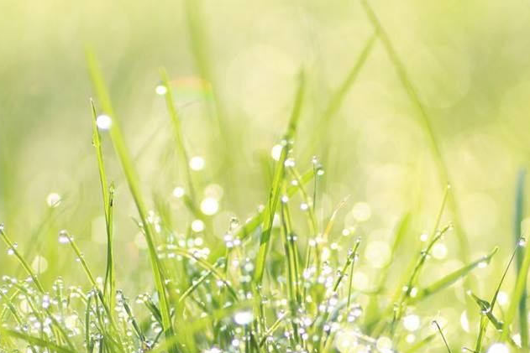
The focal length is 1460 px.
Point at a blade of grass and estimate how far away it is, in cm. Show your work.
Position in the image: (133, 189)
Opposite edges: (90, 51), (170, 335)
Size in pixels = sqrt((170 - 90)^2 + (335 - 51)^2) = 295 px
True size: about 5.5 cm
Distance from the camera = focal length * true size / size in pixels = 1460 * 5.5 / 295 = 27.2 cm
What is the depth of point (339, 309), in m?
0.280
